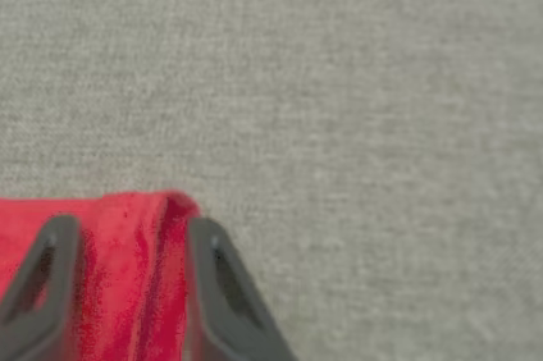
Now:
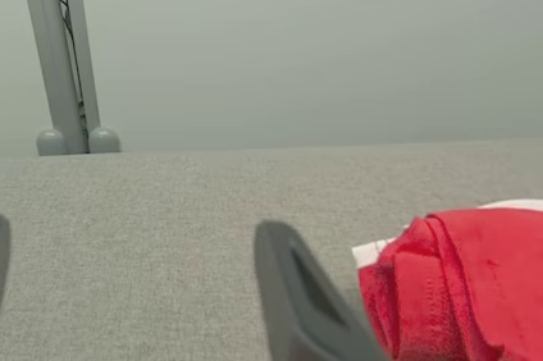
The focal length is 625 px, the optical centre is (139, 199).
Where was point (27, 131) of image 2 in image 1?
out of view
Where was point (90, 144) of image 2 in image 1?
out of view
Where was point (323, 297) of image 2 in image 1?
on the gripper
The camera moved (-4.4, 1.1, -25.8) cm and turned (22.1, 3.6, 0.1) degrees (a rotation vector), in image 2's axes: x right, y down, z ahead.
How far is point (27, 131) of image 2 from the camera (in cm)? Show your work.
Same point in image 1: out of view, so can't triangulate
Depth ≈ 82.8 cm
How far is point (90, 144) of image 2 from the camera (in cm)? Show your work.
Same point in image 1: out of view, so can't triangulate
Depth ≈ 82.7 cm
